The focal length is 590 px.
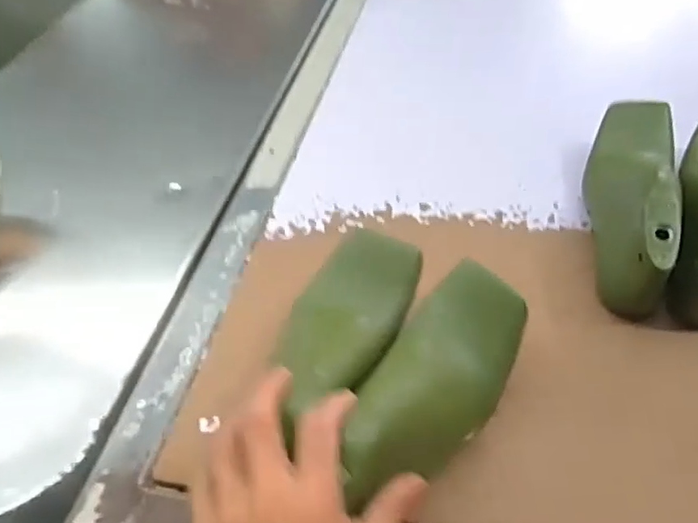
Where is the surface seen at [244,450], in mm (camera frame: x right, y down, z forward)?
(-54, 100, 320)

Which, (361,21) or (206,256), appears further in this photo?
(361,21)

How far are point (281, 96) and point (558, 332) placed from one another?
1.463 ft

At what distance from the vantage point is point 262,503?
0.30 meters

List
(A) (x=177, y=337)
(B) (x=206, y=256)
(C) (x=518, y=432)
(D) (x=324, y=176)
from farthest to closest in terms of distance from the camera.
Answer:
1. (D) (x=324, y=176)
2. (B) (x=206, y=256)
3. (A) (x=177, y=337)
4. (C) (x=518, y=432)

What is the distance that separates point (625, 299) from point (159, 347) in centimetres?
38.5

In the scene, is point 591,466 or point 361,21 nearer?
point 591,466

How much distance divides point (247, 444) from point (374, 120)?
0.46 metres

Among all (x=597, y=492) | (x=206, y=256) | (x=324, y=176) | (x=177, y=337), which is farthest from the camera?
(x=324, y=176)

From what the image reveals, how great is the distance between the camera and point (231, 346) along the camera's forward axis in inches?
19.90

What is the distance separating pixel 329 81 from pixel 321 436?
527 millimetres

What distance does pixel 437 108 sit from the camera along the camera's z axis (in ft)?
2.26

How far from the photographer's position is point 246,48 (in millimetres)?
1231

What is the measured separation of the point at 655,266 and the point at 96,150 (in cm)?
80.9

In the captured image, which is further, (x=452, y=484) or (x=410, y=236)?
(x=410, y=236)

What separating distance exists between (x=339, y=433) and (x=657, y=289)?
0.27 meters

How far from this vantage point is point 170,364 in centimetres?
49.8

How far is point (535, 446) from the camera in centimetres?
42.3

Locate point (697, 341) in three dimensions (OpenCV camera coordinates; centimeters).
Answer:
(28.3, 6.5, 45.1)

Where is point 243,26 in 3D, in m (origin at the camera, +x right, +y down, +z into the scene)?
(-0.205, -0.473, 1.200)

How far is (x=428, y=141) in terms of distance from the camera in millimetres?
657

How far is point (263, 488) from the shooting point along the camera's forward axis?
0.31m

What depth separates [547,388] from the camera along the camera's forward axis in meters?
0.44
